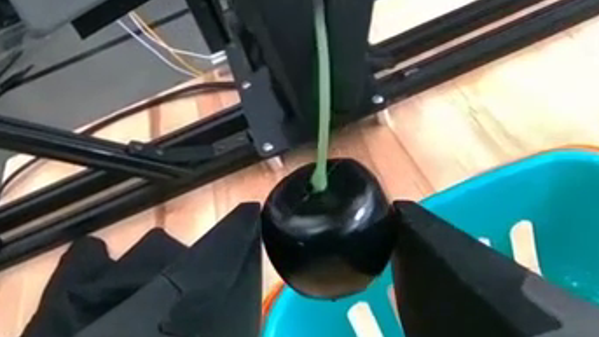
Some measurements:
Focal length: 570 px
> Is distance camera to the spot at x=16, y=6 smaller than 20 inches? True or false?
false
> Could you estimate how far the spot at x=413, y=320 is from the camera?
It's roughly 3.7 inches from the lens.
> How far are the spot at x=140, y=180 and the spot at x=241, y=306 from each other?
Just about 18.9 inches.
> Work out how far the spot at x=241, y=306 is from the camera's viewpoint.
3.1 inches or so.
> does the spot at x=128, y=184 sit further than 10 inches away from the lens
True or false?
true
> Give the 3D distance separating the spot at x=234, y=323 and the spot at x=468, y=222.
About 10.4 inches.
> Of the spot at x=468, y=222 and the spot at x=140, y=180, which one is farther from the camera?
The spot at x=140, y=180 is further.
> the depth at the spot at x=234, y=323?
It's about 3.0 inches away.
